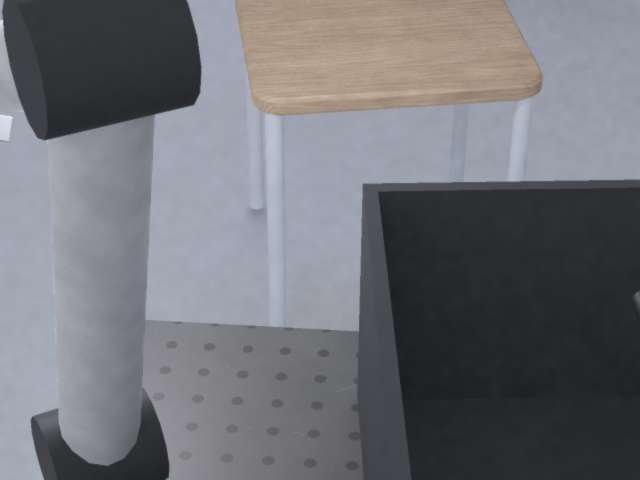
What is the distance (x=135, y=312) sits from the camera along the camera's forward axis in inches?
33.09

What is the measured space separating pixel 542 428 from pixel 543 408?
2.5 centimetres

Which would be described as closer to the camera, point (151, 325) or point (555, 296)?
point (555, 296)

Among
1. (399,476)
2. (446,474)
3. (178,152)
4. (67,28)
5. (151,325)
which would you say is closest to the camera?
(67,28)

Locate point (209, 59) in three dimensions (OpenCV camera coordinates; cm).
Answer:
(-24.4, -39.9, 305.0)

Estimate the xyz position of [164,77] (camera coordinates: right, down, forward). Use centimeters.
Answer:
(-7.6, -8.0, 67.6)

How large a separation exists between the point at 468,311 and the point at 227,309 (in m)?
1.246

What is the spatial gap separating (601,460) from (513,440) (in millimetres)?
73

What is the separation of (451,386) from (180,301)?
123.3cm

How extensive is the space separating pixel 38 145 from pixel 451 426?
1.772 metres

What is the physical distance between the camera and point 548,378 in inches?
46.29

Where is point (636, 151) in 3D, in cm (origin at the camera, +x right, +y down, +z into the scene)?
(63.1, -17.6, 275.0)

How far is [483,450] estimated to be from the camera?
113.7cm

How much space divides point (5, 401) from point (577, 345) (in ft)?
4.058

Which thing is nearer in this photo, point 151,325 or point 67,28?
point 67,28

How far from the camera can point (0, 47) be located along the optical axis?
761 millimetres

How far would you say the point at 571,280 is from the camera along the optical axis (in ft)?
3.654

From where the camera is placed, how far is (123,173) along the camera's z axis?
2.396 feet

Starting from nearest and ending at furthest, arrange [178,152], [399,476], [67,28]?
[67,28], [399,476], [178,152]

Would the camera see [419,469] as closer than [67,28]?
No

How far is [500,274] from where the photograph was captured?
3.635 ft

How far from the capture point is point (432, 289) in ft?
3.657

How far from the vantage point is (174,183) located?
2652mm
